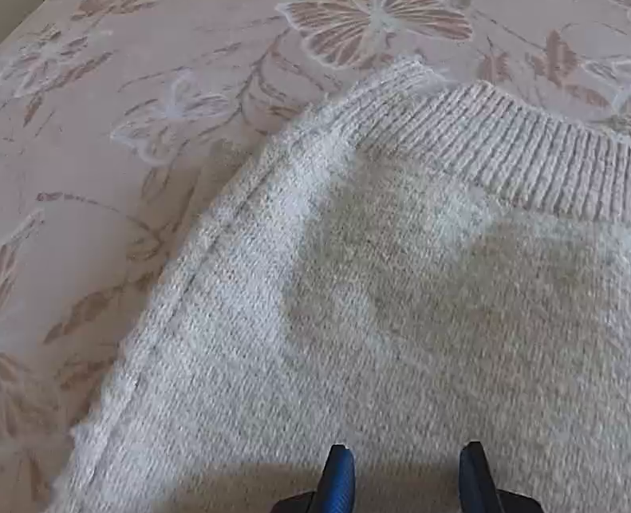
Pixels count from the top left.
Where in the image can you see the bed cover?
168,92
So how far is the point at 100,491 from the point at 378,91, in m?
Approx. 0.19 m
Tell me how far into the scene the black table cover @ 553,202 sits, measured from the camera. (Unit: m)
No black table cover in this image
Where in the image do you see a cream knitted sweater, and how far from the camera (in m)?
526,330, 0.14 m
How far does the camera sit from the point at 214,44, in m?
Approx. 0.30 m
